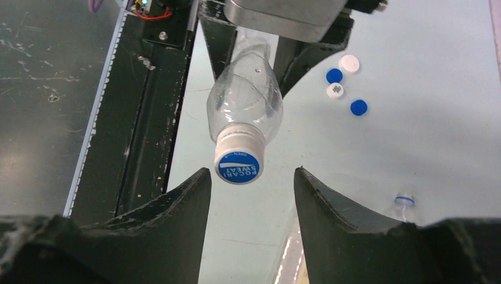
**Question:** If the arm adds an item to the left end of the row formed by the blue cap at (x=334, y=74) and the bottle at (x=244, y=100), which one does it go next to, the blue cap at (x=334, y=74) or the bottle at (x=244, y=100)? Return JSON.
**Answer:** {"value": "the bottle"}

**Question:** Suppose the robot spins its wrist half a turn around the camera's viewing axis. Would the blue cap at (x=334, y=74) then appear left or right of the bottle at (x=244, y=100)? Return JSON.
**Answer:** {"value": "left"}

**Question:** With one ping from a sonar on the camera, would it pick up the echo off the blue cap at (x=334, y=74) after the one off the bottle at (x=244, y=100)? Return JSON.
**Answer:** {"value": "yes"}

